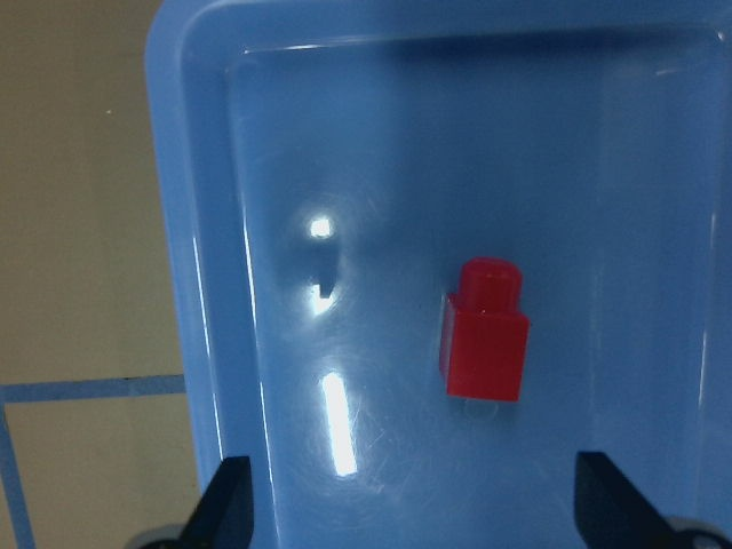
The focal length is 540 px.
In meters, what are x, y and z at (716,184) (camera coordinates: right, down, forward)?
(0.156, -0.041, 0.244)

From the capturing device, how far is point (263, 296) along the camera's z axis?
10.44 inches

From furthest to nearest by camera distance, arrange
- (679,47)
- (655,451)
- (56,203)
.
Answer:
(655,451), (56,203), (679,47)

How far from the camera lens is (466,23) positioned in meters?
0.231

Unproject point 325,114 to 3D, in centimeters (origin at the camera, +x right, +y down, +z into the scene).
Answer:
(-2.3, -7.2, 24.2)

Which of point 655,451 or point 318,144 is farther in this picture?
point 655,451

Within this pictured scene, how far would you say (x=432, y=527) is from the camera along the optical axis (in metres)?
0.297

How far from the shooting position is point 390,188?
25.2 centimetres

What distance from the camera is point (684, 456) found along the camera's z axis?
276 millimetres

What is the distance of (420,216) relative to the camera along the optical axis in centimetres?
25.6

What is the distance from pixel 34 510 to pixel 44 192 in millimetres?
178

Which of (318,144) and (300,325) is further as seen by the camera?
(300,325)

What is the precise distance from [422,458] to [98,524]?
0.184m

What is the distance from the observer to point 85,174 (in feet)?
0.820

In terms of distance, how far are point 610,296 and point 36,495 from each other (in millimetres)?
323

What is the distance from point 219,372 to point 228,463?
0.386 feet

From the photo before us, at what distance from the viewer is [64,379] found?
276 mm

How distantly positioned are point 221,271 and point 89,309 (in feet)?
0.251

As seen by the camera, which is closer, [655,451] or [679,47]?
[679,47]

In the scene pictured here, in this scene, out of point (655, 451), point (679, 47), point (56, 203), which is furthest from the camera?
point (655, 451)

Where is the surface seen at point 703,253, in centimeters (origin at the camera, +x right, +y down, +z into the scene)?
(15.6, -1.0, 25.3)

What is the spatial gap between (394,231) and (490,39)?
9.5cm

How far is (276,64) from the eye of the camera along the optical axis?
235 millimetres
